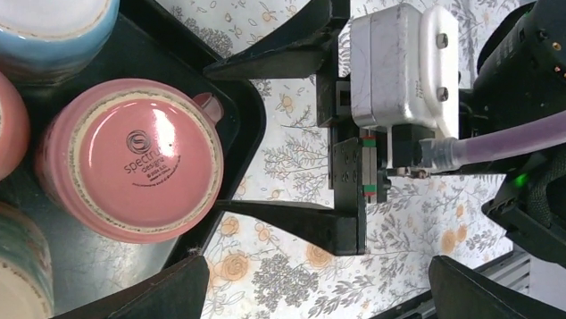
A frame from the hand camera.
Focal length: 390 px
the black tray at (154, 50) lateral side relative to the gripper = left
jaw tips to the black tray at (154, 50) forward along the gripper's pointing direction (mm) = 208
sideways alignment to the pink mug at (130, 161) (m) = 0.097 to the left
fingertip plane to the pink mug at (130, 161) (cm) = 6.2
